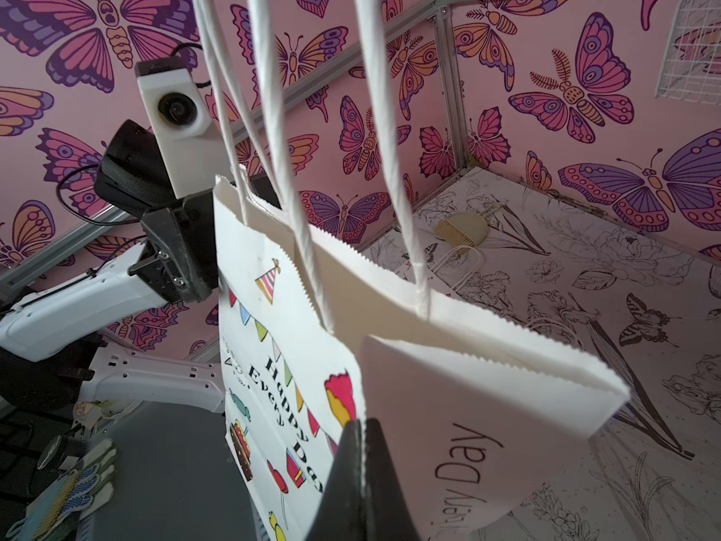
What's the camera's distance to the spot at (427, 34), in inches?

28 inches

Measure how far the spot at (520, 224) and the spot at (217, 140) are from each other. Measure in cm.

66 centimeters

